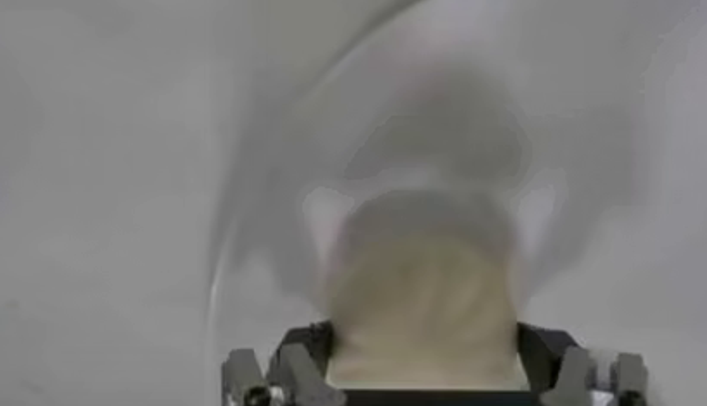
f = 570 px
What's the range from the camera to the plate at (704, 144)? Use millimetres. Relative to the camera, the plate at (704, 144) sits at a depth of 232 mm.
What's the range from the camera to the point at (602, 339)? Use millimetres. Relative to the camera, the point at (602, 339) sits at a depth of 242 mm.
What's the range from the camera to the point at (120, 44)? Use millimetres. Relative to the camera, the point at (120, 44) sits at a depth of 237 mm.
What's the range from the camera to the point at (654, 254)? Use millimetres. Relative to the camera, the point at (654, 254) sits at a depth of 238 mm.
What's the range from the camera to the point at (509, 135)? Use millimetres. Relative to the camera, the point at (509, 135) sits at a depth of 232 mm.
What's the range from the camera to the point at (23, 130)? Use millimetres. Relative to the camera, the point at (23, 130) sits at a depth of 240 mm.
